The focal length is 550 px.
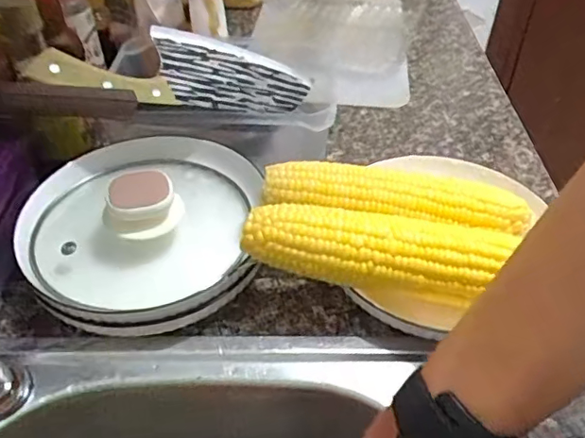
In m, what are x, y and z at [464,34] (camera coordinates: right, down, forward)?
(0.236, -0.253, 0.748)

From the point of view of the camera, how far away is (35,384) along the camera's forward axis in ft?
1.173

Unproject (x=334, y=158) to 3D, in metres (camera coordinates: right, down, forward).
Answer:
(0.041, -0.060, 0.541)

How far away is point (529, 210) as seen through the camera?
16.06 inches

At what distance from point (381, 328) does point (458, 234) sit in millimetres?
84

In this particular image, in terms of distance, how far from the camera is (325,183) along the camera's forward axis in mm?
381

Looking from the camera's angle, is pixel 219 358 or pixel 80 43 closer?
pixel 219 358

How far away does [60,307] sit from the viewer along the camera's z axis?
362mm

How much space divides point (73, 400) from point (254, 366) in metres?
0.121

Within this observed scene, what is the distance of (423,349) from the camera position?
36.6 cm

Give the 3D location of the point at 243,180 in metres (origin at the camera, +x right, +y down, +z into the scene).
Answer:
(-0.042, -0.032, 0.461)

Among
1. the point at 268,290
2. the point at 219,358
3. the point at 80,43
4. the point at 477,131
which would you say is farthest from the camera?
the point at 477,131

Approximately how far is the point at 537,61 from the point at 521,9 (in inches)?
7.75

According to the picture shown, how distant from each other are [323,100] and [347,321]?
29.0 centimetres

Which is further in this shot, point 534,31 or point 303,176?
point 534,31

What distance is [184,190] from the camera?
17.80 inches

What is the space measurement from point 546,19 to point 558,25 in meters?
0.050

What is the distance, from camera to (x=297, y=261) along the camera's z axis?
0.340 m

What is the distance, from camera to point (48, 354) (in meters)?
0.368

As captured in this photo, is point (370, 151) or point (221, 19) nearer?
point (370, 151)

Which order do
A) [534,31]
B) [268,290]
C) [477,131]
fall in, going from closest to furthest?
[268,290], [477,131], [534,31]

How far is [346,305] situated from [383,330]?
3.5 cm

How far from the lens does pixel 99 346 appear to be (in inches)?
14.55
